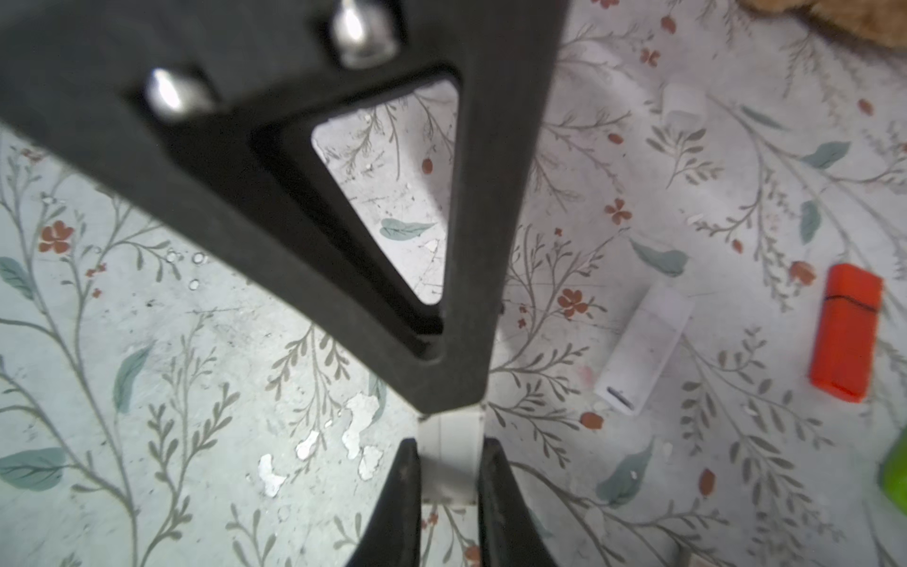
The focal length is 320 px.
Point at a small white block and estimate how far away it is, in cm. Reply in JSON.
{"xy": [647, 343], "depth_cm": 13.2}
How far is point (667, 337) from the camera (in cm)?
13.2
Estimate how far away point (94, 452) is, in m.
0.129
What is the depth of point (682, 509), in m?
0.125
